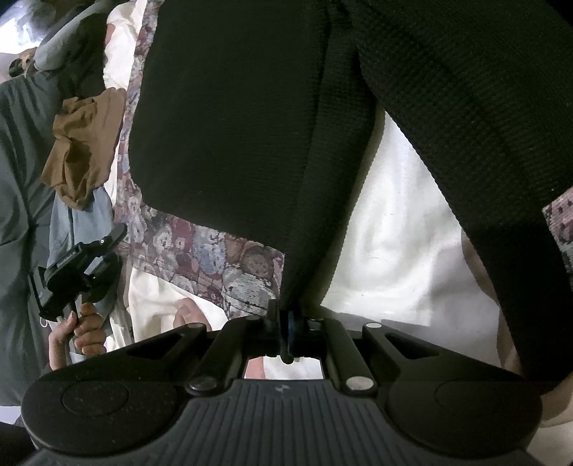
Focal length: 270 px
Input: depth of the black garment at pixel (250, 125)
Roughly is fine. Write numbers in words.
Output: Fifteen centimetres.
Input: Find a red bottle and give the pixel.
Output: Not in view.
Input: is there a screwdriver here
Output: Nope.
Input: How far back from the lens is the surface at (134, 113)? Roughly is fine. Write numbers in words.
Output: Twenty-seven centimetres.
